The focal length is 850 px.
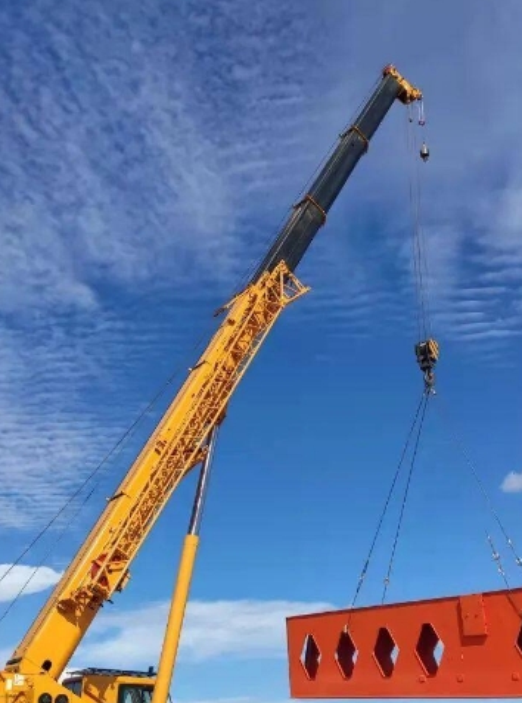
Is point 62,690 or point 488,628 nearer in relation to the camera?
point 488,628

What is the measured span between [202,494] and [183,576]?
1.71m

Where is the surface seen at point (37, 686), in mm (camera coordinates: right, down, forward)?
(-3655, 5473, 13820)

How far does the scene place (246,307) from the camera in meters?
19.2

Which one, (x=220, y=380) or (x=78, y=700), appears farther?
(x=220, y=380)

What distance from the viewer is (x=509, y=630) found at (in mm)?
11048

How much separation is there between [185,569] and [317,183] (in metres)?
10.2

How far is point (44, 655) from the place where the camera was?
14877 millimetres

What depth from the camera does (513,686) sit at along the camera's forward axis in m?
10.9

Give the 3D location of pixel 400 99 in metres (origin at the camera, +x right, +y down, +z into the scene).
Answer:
(4.00, -7.25, 24.43)

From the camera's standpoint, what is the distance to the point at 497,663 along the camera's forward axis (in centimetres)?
1110

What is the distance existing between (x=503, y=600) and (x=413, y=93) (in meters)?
16.8

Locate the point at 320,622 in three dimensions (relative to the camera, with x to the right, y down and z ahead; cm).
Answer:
(96, 437, 1375)

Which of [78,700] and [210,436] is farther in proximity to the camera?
[210,436]

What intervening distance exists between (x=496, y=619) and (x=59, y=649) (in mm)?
7902

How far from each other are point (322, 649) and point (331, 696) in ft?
2.32

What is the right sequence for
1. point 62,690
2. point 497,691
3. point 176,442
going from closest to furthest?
1. point 497,691
2. point 62,690
3. point 176,442

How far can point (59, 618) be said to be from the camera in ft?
50.3

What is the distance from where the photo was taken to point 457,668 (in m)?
11.6

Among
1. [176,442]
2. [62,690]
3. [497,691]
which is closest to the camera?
[497,691]

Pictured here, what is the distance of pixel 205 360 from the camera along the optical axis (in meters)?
18.4

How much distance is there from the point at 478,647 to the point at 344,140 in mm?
14358

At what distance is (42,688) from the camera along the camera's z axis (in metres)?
13.8
